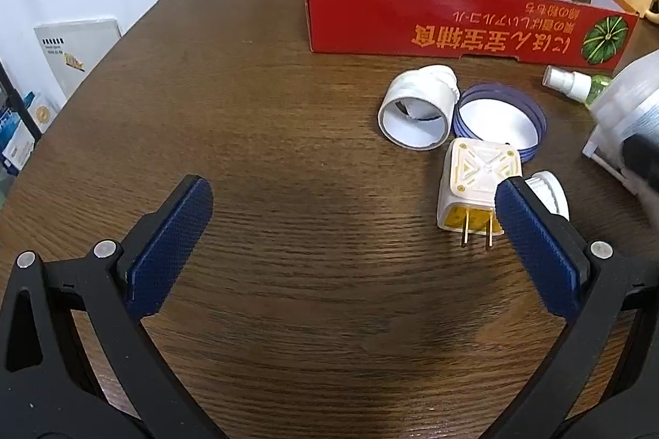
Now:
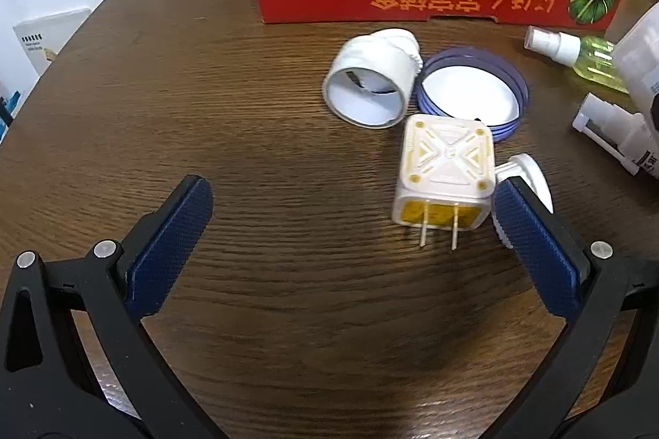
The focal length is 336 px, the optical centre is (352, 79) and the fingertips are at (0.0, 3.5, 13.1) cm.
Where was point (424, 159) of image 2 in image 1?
[467, 173]
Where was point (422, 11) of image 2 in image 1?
[455, 49]
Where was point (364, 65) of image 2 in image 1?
[418, 95]
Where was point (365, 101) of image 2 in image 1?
[409, 127]
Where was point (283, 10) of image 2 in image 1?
[333, 41]
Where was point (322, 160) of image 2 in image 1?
[374, 175]
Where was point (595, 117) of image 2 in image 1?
[602, 145]
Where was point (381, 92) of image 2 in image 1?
[424, 119]
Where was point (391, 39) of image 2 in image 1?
[437, 74]
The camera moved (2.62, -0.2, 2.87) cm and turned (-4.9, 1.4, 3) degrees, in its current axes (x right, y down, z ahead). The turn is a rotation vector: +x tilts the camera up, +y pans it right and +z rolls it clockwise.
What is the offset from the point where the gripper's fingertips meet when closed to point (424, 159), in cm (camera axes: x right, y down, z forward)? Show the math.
Match in image 1: (467, 173)
Lens distortion: too large to triangulate
Estimated depth ≈ 12.9 cm
Right of the camera ≈ 2.9 cm
Down from the camera ≈ 3.2 cm
From the fingertips = (right, down, depth) - fingertips = (2.9, 3.2, 12.9) - (0.0, 3.5, 13.1) = (2.9, -0.3, -0.2) cm
Between the fingers? maybe
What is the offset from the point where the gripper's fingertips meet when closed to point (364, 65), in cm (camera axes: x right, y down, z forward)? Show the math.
Match in image 1: (418, 95)
Lens distortion: small
Corrected for the turn = (418, 95) rotated by (4.9, -1.4, -3) degrees = (410, 63)
Parallax in x = 410 - 364 = 46 px
Pixels from centre = 410 - 352 = 58 px
Depth = (focal length × move right - pixels from centre × move ahead) / parallax = (336 × 2.62 - 58 × 2.87) / 46 = (880.32 - 166.46) / 46 = 713.86 / 46 = 15.5 cm
Right of the camera = (x - centre x) × depth / focal length = (364 - 352) × 15.5 / 336 = 0.6 cm
Down from the camera = (y - centre y) × depth / focal length = (65 - 79) × 15.5 / 336 = -0.6 cm
From the fingertips = (right, down, depth) - fingertips = (0.6, -0.6, 15.5) - (0.0, 3.5, 13.1) = (0.6, -4.1, 2.4) cm
Between the fingers? no
